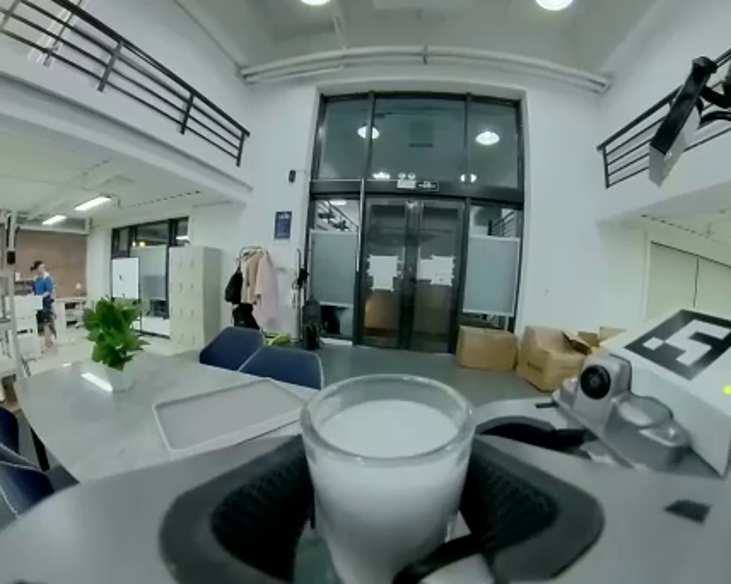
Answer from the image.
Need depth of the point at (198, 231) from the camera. 4.40 meters from the camera.
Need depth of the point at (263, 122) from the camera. 4.09 meters from the camera.
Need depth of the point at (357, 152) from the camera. 4.16 meters from the camera.
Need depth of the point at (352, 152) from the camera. 4.18 meters from the camera.
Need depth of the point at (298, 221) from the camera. 4.02 meters from the camera.
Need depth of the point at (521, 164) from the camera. 3.62 meters from the camera.
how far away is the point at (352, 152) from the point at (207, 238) The distance is about 2.99 meters.
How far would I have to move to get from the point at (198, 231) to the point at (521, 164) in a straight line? I'd say 5.78 meters.
